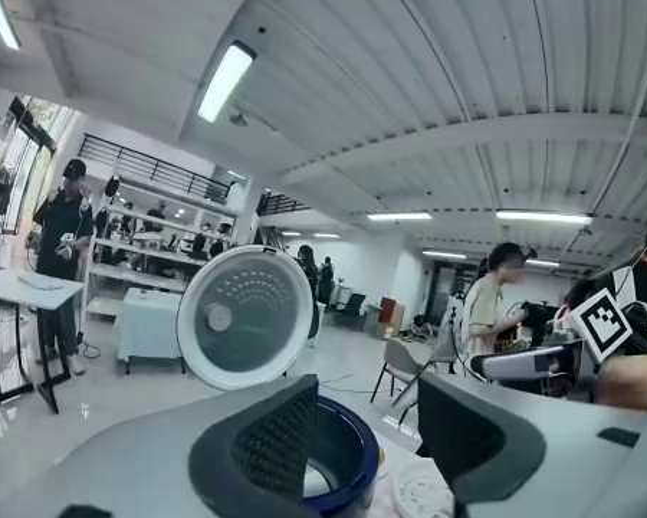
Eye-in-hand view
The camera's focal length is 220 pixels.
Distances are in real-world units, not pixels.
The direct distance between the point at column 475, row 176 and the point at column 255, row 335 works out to 3.07 metres.
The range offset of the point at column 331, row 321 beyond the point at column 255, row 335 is 4.74 metres.
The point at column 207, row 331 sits 0.35 metres from the camera.
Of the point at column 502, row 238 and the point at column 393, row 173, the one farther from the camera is the point at column 502, row 238.
